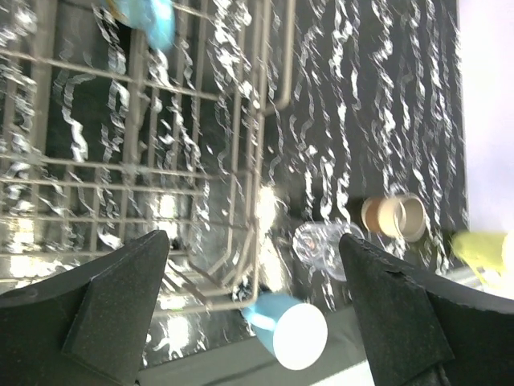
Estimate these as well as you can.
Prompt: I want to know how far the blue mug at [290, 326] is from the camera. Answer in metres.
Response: 0.403 metres

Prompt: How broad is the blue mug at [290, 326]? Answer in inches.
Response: 4.4 inches

